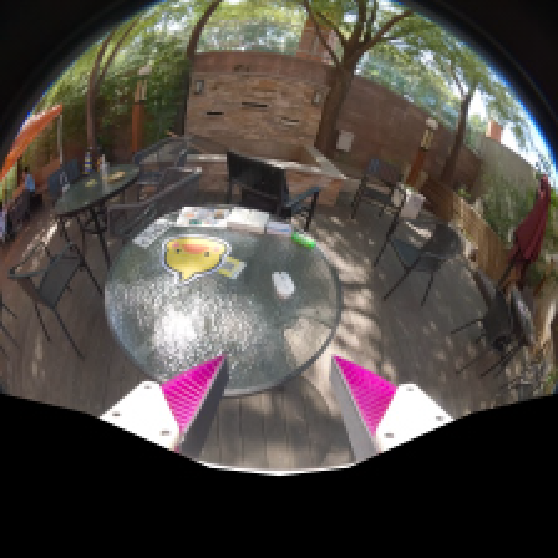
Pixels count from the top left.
Between pixel (113, 394) and the black chair located at (257, 180), what's the distance? No need to be exact. Reply in plain English. ~159 centimeters
How do pixel (270, 135) and the brick wall located at (257, 100) compare, which is closer to the camera? Reply in plain English. Closer: the brick wall located at (257, 100)
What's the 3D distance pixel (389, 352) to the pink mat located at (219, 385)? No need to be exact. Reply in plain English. I'd need a view that shows the pink mat, and this one doesn't.
Tell me if pixel (155, 235) is nearer to the camera than 30 centimeters. no
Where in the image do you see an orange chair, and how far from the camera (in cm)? I can't answer that: there isn't an orange chair in the photo.
